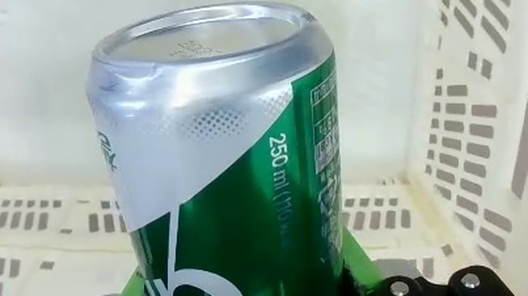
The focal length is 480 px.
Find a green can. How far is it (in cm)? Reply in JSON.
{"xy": [212, 100], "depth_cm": 8.1}
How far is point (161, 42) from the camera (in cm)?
9.7
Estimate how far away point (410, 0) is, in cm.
31.3
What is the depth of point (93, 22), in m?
0.329
